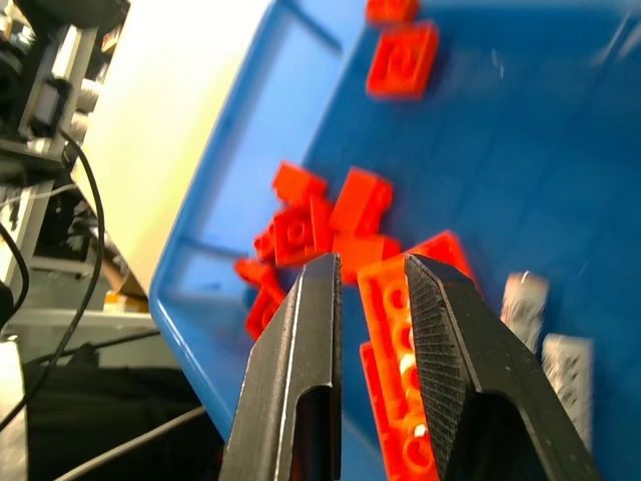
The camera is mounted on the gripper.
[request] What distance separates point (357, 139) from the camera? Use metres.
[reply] 0.23 m
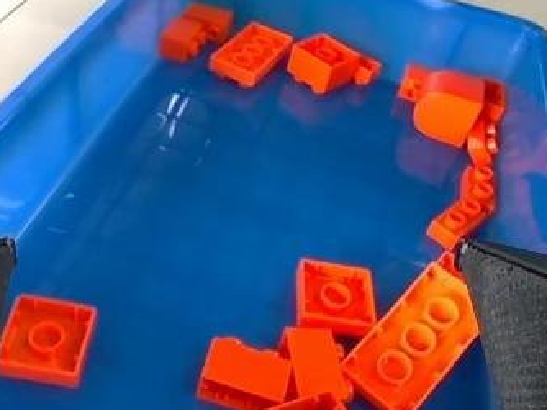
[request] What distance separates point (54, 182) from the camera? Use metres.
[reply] 0.28 m
